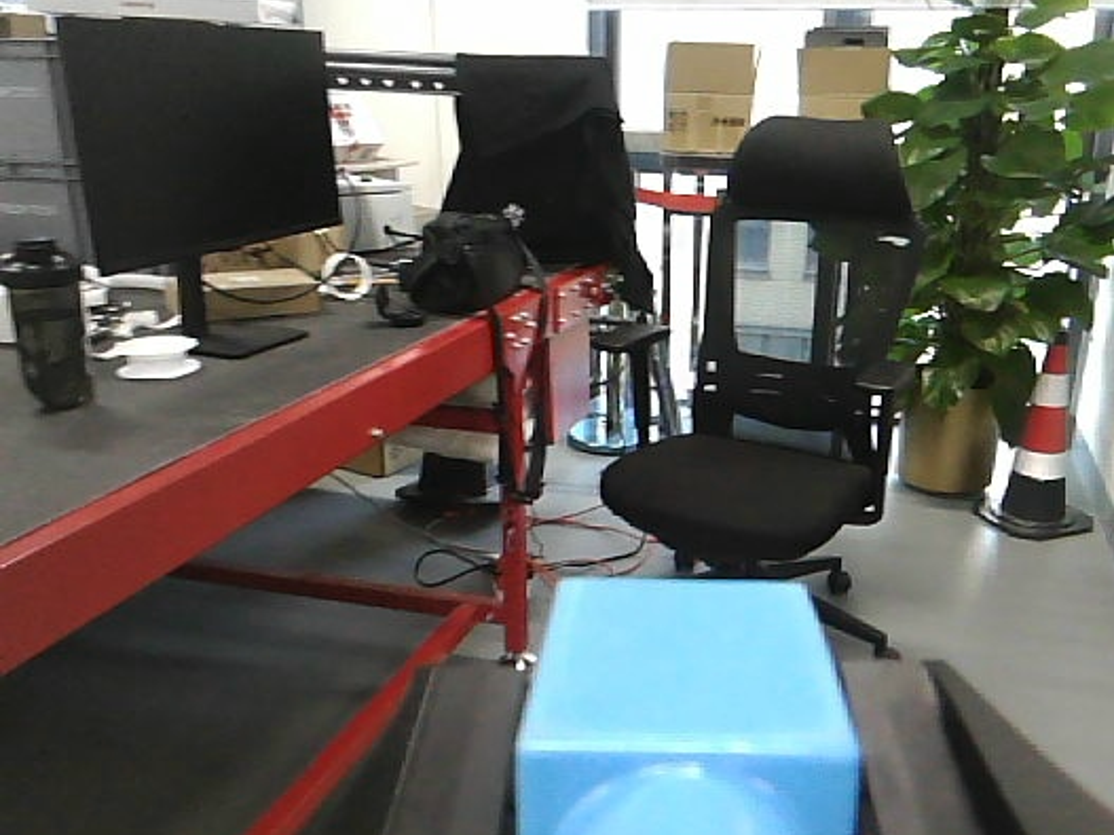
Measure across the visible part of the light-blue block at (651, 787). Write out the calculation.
Actual size ≈ 2.7 cm
Edge pixels: (516, 787), (859, 787)
Apparent size = 859 - 516 = 343 px
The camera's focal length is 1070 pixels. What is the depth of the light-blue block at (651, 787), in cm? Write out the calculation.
Distance = focal length * actual size / apparent size = 1070 * 2.7 / 343 = 8.4 cm
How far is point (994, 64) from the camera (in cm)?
263.6
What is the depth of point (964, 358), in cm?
267.0
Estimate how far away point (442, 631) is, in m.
2.043
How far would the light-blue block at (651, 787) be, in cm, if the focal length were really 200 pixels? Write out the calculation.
Distance = focal length * actual size / apparent size = 200 * 2.7 / 343 = 1.6 cm
